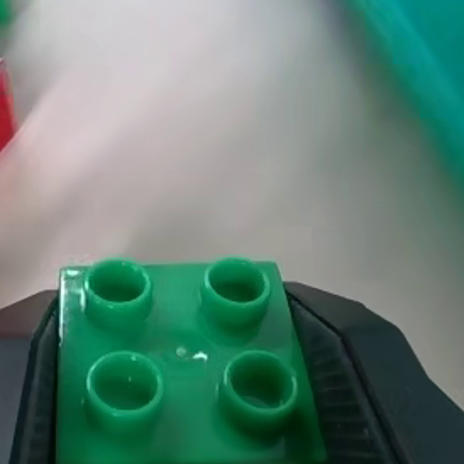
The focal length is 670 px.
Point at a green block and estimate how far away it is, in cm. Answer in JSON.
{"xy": [188, 422], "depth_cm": 7.8}
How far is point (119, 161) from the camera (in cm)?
15.6
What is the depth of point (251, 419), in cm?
7.5
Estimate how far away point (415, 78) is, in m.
0.131
